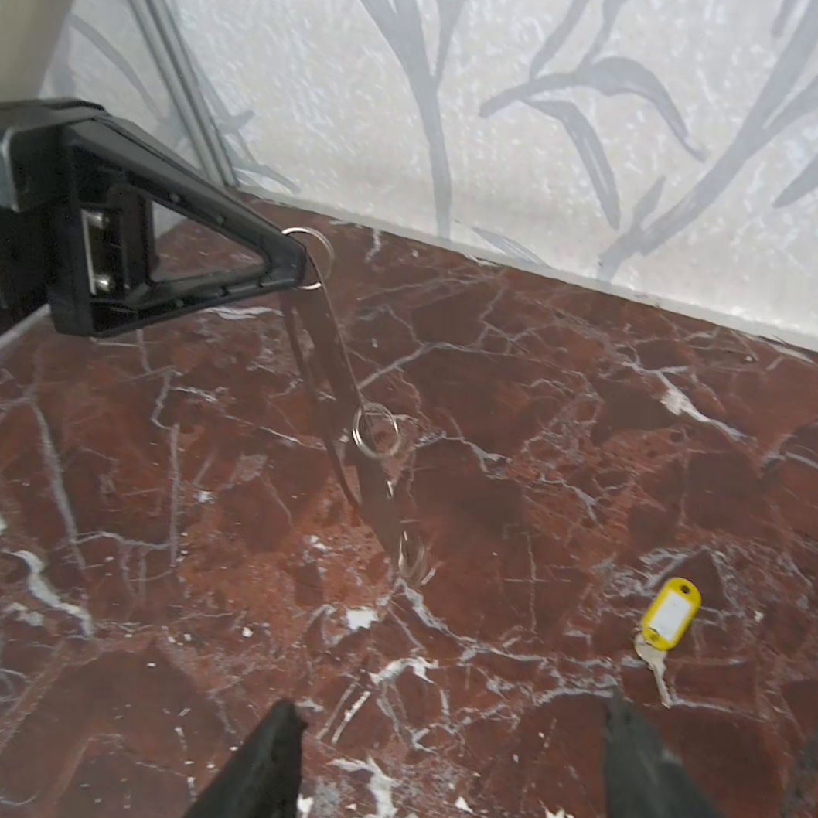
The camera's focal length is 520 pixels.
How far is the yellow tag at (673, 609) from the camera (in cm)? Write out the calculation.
Physical span ≈ 4.7 cm
Edges: (651, 644), (690, 583)
Span in the image = √((690 - 651)² + (644 - 583)²) = 72 px
Distance from the camera = focal length × physical span / span in the image = 520 × 4.7 / 72 = 33.9 cm
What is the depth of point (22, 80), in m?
0.166
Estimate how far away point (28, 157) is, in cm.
15.0
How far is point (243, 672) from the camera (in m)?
0.341
